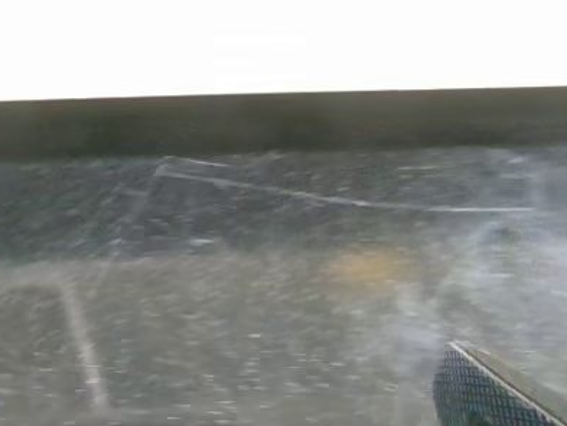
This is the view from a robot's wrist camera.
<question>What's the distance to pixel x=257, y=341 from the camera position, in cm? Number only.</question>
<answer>26.0</answer>
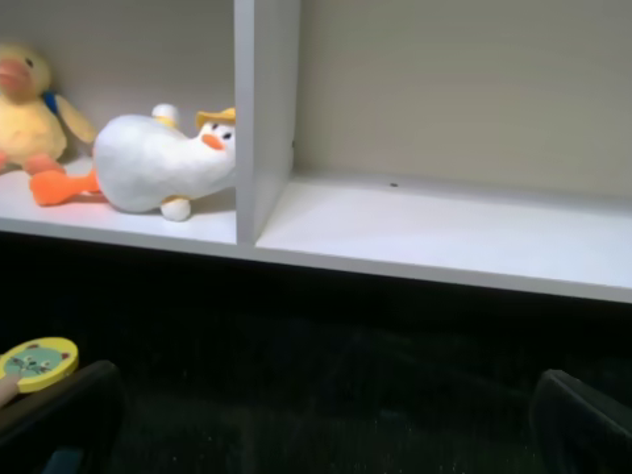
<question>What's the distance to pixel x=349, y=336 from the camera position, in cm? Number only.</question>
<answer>37.4</answer>
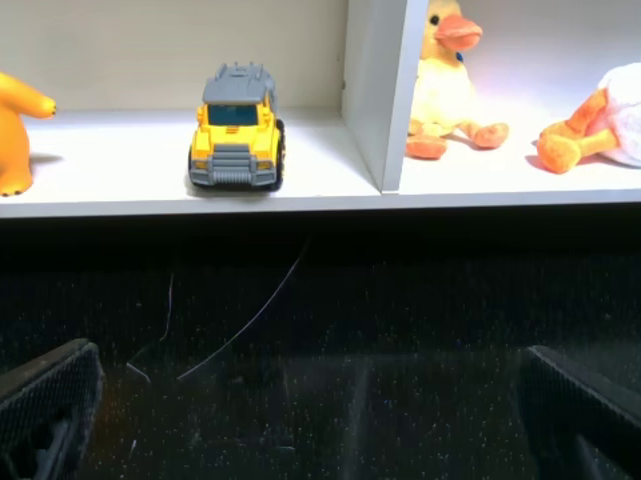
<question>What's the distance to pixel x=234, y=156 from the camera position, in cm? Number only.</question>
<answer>26.7</answer>
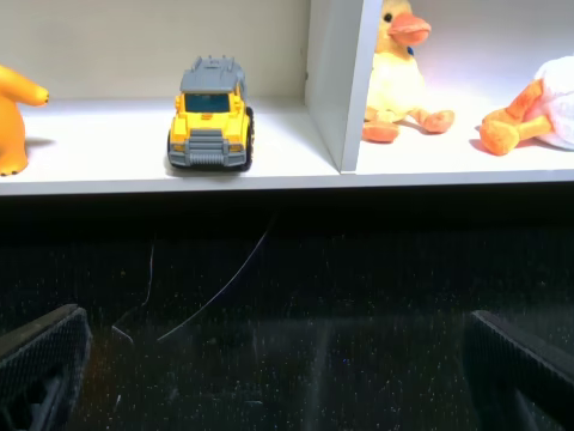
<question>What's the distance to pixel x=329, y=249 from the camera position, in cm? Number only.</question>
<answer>38.5</answer>
